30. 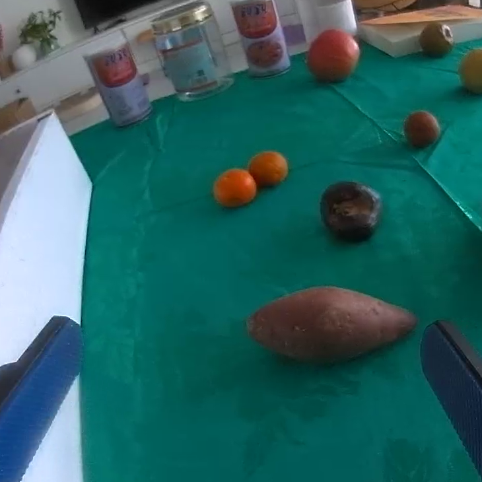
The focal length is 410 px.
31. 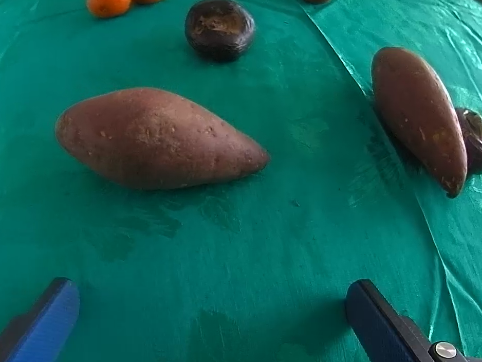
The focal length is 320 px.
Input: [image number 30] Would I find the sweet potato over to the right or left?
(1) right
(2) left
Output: (1) right
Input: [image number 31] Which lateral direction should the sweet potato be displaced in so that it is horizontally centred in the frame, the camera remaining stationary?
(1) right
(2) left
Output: (1) right
